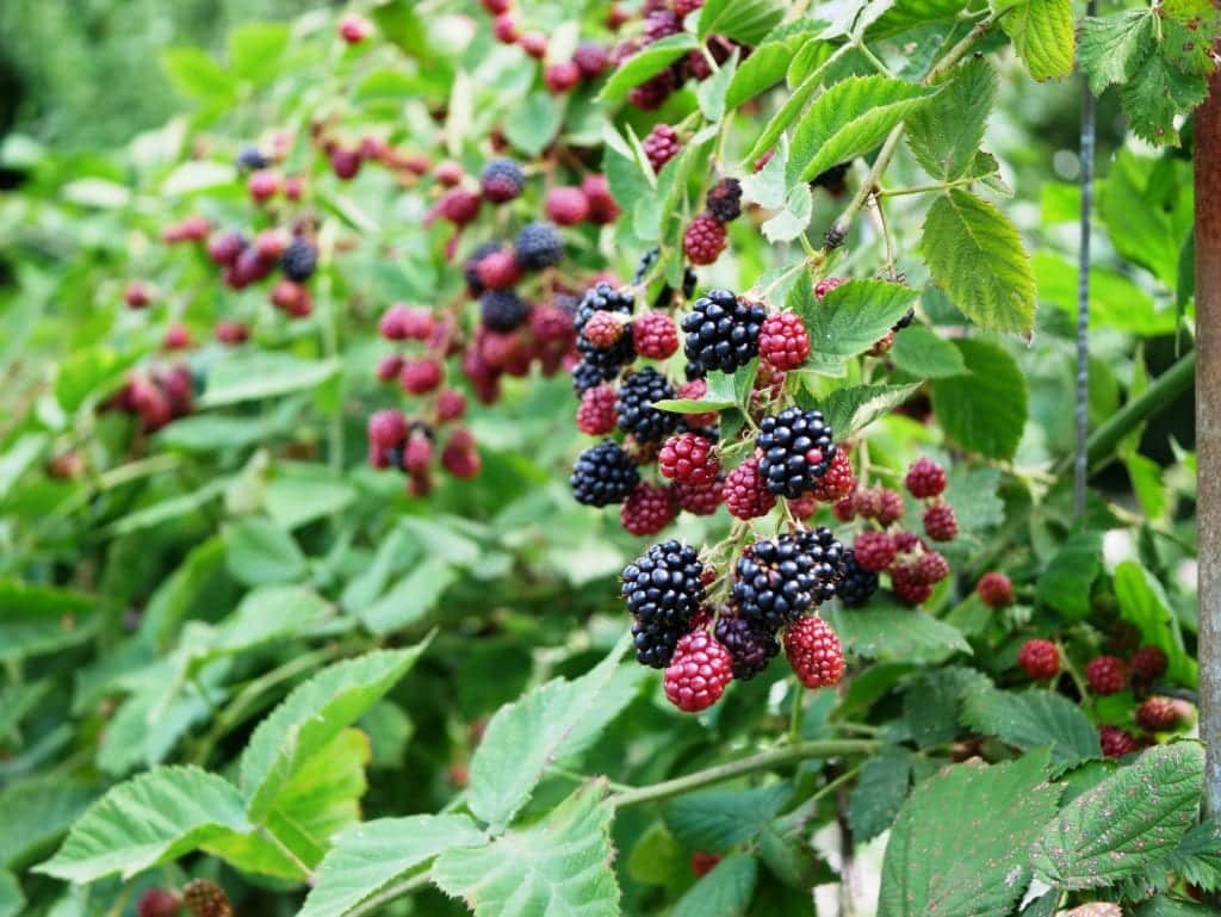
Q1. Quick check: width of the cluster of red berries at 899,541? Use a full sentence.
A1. The width across the cluster of red berries at 899,541 works out to 3.0 cm.

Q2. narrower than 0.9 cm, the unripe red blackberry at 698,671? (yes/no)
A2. no

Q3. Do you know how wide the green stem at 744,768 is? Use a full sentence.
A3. The green stem at 744,768 is roughly 0.5 cm across.

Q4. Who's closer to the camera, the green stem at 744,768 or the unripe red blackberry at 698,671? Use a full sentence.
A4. Comparing the green stem at 744,768 with the unripe red blackberry at 698,671, the nearer to the camera is the unripe red blackberry.

